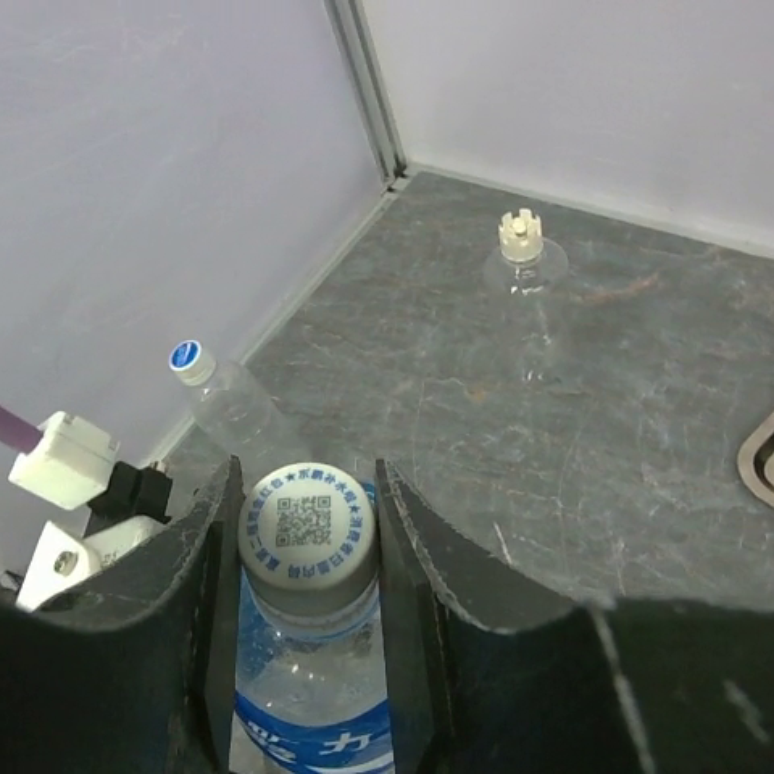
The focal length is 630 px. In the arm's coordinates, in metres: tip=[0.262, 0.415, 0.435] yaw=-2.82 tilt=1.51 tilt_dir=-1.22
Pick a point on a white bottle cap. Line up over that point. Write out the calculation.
White bottle cap: pixel (307, 539)
Spot straight below the gripper: (507, 730)
Offset right in the image ≈ 0.004 m
Offset up in the image ≈ -0.022 m (measured in the arm's xy plane; from this camera angle, the point appears above the landing spot)
Image right, in the arm's axes = (cos(yaw), sin(yaw)) = (cos(-2.82), sin(-2.82)) = (-0.949, -0.316)
Image up, in the arm's axes = (-sin(yaw), cos(yaw)) = (0.316, -0.949)
Move = offset right × image right + offset up × image up = 0.004 × (-0.949, -0.316) + (-0.022) × (0.316, -0.949) = (-0.011, 0.020) m
Target = tip + move = (0.262, 0.415) + (-0.011, 0.020) = (0.251, 0.435) m
Length of the move = √((-0.011)² + 0.020²) = 0.023 m
Already lined up (within 0.02 m)? 0.023 ≥ 0.02, so no
